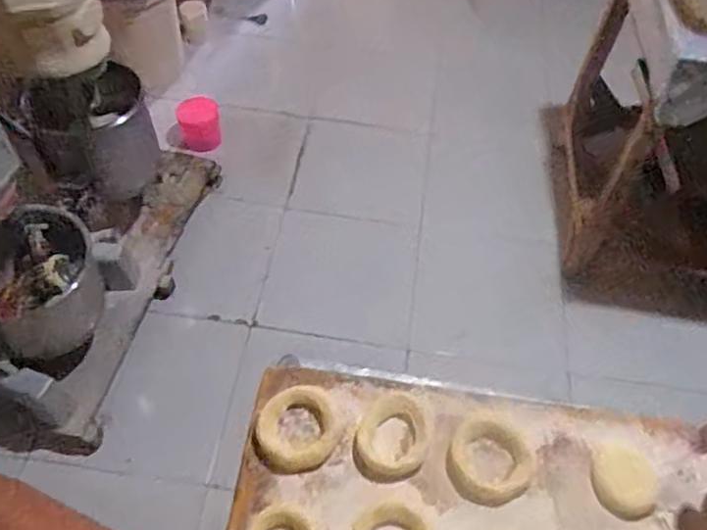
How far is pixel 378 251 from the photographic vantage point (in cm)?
186.6

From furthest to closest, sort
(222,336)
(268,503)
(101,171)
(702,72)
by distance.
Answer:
(222,336) → (101,171) → (702,72) → (268,503)

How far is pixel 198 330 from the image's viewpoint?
1666 millimetres

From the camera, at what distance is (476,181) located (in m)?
1.900

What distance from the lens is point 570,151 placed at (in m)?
1.959

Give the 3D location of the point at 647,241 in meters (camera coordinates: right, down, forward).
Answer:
(0.814, -0.065, 1.690)

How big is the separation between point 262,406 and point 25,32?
3.152 feet

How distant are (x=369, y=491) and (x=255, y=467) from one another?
8.5 centimetres

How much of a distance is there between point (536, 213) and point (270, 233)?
0.797 meters

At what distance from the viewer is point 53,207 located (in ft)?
4.201

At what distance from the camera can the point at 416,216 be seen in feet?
6.251

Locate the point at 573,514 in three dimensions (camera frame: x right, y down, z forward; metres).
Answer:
(0.160, 0.182, 0.450)

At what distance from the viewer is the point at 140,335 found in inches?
66.53

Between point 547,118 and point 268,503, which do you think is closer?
point 268,503

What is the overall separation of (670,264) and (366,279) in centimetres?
85.9

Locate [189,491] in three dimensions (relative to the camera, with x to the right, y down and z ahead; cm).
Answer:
(-36.5, 50.6, 138.7)

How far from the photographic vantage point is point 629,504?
1.490 feet

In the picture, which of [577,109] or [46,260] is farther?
[577,109]

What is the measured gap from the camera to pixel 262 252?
1835 millimetres

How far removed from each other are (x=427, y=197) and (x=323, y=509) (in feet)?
5.157

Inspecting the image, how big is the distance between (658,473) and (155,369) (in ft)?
4.872

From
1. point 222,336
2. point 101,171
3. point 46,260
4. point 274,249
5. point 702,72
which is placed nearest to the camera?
point 702,72

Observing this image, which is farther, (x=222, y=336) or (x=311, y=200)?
(x=311, y=200)
